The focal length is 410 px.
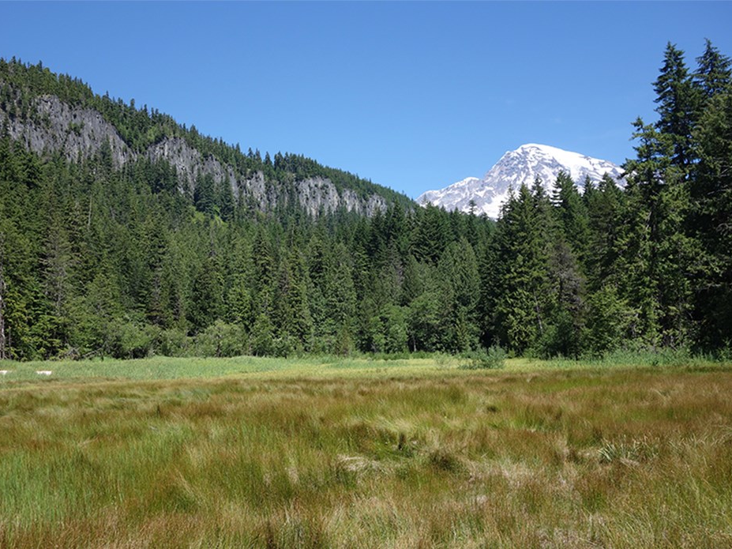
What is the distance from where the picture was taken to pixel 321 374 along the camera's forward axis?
23789 millimetres

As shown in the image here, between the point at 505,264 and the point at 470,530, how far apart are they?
5563 centimetres

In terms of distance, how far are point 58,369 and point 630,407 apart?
40721 mm

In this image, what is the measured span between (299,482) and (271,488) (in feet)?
0.86

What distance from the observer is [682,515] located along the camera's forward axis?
2473 mm

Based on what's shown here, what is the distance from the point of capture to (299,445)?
4676 millimetres

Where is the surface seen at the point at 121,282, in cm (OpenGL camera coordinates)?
(-4710, -155, -7928)

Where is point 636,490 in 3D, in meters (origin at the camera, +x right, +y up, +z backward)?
(1.97, -1.57, -3.03)

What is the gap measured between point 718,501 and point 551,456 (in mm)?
1684

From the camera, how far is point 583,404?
263 inches

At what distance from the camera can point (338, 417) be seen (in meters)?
6.28

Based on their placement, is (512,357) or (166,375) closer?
(166,375)

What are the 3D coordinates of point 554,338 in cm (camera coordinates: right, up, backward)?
(1763, -599, -3887)

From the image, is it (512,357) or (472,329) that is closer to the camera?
(512,357)

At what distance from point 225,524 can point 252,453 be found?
5.88 ft

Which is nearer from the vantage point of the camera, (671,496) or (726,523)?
(726,523)

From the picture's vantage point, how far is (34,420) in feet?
22.2

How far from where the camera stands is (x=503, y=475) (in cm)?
350

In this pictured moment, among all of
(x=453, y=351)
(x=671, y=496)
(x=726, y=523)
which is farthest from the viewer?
(x=453, y=351)

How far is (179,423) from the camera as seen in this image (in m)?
6.12

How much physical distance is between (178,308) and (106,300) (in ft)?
49.2

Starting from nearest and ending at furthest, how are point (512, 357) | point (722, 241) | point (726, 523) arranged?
1. point (726, 523)
2. point (722, 241)
3. point (512, 357)

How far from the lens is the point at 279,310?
73.9m
